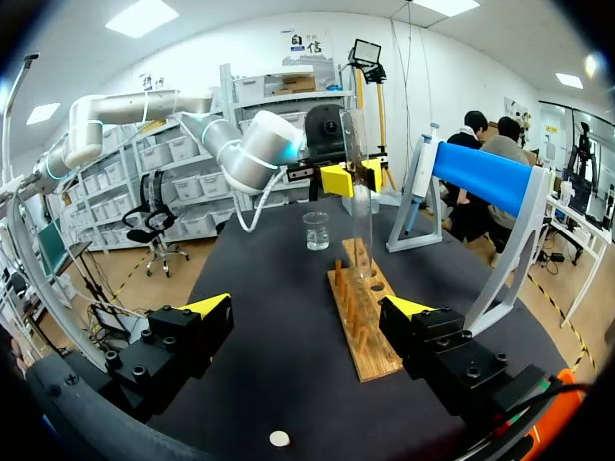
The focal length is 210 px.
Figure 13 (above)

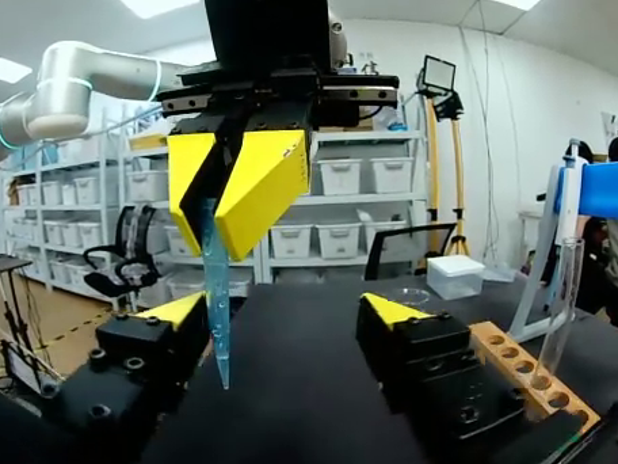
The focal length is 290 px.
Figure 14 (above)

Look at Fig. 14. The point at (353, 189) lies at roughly 1.88 m from the camera.
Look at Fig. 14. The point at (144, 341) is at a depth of 0.07 m.
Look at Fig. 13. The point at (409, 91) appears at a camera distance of 2.01 m.
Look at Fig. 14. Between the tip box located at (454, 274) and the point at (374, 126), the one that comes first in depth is the tip box located at (454, 274).
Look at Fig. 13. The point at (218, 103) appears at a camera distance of 1.59 m.
